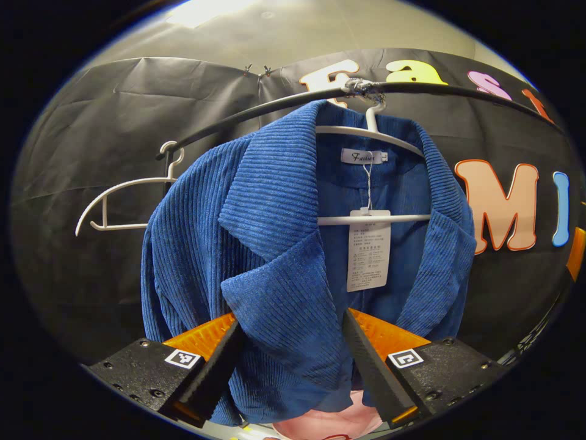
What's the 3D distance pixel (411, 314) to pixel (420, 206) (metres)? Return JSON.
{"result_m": 0.12}
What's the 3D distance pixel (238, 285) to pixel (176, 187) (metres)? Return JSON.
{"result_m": 0.09}
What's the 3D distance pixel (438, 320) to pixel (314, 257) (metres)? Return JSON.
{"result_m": 0.15}
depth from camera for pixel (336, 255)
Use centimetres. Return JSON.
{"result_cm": 17}
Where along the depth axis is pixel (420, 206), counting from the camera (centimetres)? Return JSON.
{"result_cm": 17}
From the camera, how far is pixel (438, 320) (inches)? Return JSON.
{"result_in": 5}
